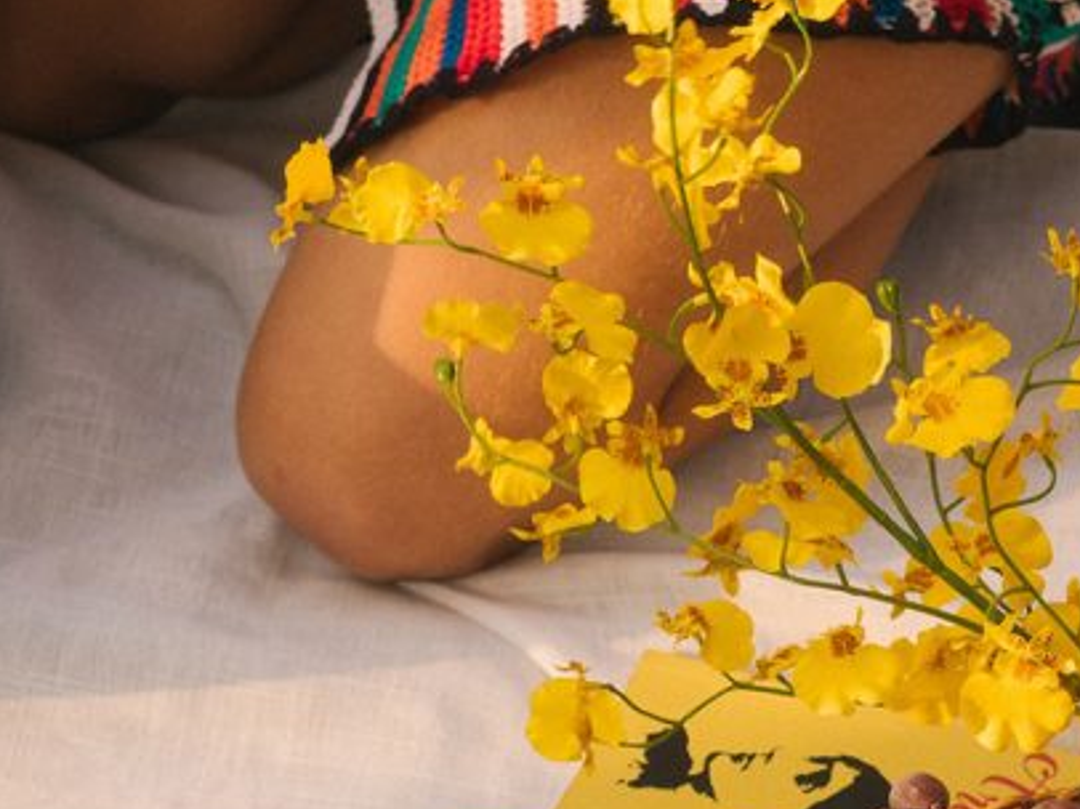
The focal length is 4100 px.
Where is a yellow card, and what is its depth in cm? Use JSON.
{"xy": [772, 767], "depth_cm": 132.0}
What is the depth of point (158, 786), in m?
1.362
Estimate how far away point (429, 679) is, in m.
1.401
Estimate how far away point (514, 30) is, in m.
1.370
